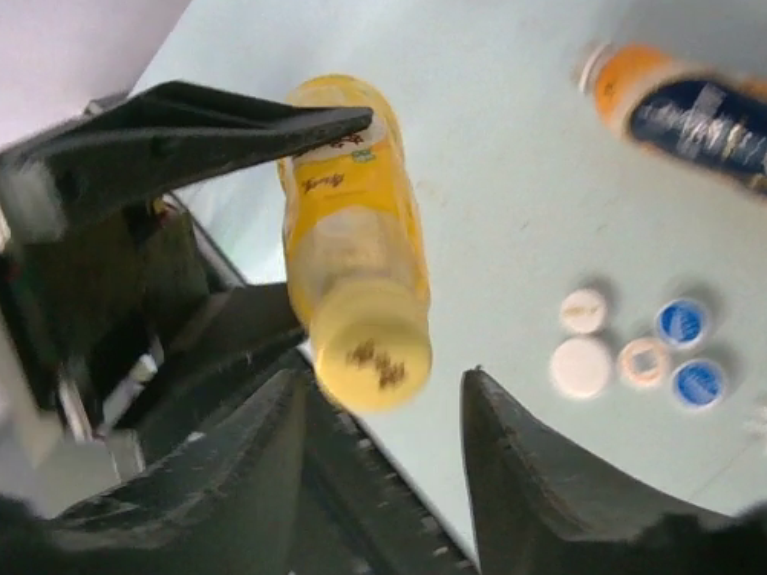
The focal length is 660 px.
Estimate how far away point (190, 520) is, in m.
0.068
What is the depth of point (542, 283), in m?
0.450
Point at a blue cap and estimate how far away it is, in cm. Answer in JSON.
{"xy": [700, 376], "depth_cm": 37.8}
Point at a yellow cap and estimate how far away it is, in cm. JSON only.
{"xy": [371, 343], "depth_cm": 16.0}
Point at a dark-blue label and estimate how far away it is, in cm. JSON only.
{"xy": [741, 136], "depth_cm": 35.3}
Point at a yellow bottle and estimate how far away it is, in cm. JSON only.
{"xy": [352, 236], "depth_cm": 18.4}
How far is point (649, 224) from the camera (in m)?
0.421
